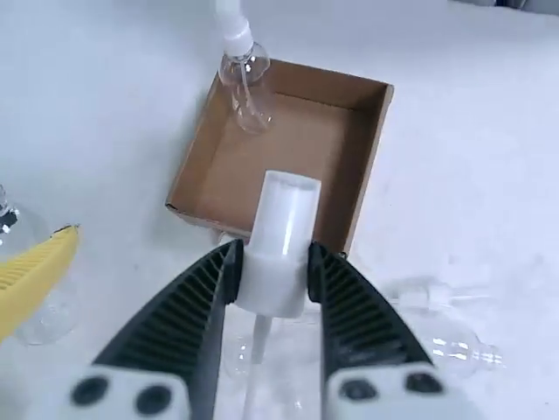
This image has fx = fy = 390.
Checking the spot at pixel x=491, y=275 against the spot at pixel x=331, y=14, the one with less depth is the spot at pixel x=491, y=275.
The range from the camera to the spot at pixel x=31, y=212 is 38.6 centimeters.
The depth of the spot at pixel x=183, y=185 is 34.4 centimeters.
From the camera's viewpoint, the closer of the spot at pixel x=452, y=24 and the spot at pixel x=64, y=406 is the spot at pixel x=64, y=406.
